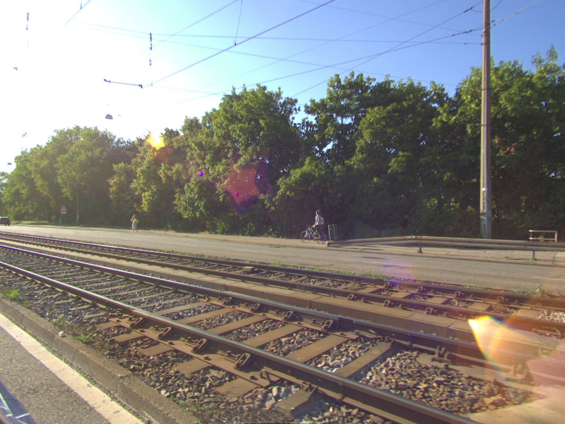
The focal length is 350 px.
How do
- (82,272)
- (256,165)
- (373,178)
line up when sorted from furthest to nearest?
1. (256,165)
2. (373,178)
3. (82,272)

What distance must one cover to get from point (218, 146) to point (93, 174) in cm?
2862

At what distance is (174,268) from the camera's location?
38.6ft

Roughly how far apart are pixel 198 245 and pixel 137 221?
2196cm

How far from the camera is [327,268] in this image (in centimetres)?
1212

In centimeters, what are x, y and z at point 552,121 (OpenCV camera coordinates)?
(1335, -438, 1785)

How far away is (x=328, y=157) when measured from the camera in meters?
24.4

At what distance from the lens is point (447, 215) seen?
18711mm

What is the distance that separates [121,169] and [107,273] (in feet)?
151

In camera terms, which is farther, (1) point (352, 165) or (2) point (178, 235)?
(2) point (178, 235)

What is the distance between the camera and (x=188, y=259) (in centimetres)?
1438

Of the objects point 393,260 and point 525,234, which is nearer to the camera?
point 393,260

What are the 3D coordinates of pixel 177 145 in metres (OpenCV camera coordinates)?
(-12.63, -7.76, 41.94)

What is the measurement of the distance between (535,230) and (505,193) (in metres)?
2.47

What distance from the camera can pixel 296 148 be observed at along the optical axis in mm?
28550

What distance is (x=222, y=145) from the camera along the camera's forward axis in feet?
103

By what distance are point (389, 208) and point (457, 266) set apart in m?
7.30

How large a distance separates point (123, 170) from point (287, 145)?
93.3 feet

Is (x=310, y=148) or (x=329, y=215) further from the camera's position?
(x=310, y=148)

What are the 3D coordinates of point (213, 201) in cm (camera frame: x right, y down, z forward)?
(-632, -88, 3188)

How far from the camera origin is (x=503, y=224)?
59.4 ft

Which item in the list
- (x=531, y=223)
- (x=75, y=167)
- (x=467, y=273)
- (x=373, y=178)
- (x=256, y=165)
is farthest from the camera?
(x=75, y=167)

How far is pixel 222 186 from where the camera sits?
93.0 feet
